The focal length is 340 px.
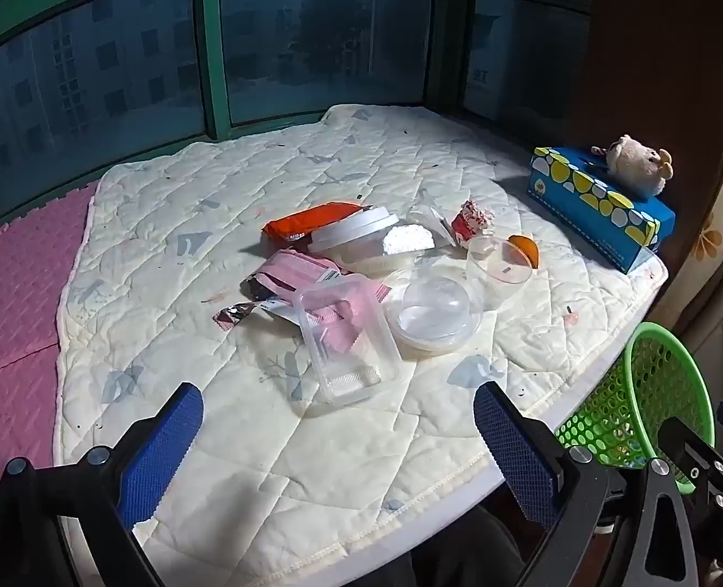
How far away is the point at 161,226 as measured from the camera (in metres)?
0.381

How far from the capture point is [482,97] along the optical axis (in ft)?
2.624

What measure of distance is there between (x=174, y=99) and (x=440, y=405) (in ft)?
2.387

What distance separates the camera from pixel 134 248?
0.345m

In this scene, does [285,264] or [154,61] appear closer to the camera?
[285,264]

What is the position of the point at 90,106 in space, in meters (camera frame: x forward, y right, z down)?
(0.429, -0.539, -0.383)

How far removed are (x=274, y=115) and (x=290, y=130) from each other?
0.089 m

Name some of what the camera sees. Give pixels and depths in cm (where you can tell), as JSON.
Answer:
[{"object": "clear cup", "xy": [497, 264]}, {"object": "white lidded tub", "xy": [369, 242], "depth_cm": 28.8}, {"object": "round clear lid", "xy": [432, 316]}, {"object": "orange peel", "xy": [527, 248]}, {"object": "quilted mat", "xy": [238, 183], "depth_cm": 47.0}, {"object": "pink wrapper", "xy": [304, 275]}]

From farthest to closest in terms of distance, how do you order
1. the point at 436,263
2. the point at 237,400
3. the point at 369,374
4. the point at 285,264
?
the point at 436,263, the point at 285,264, the point at 369,374, the point at 237,400

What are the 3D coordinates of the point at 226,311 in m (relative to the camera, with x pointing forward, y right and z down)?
(0.289, -0.122, 0.017)

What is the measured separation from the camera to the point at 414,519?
0.178m

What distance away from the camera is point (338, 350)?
0.258m

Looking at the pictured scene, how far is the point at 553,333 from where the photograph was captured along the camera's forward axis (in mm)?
287

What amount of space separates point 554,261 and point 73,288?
56.7 centimetres

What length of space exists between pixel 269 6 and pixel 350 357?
0.719 m

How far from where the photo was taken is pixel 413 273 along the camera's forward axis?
34.1 cm

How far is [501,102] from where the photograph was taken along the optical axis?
75.3 cm

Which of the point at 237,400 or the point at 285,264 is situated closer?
the point at 237,400
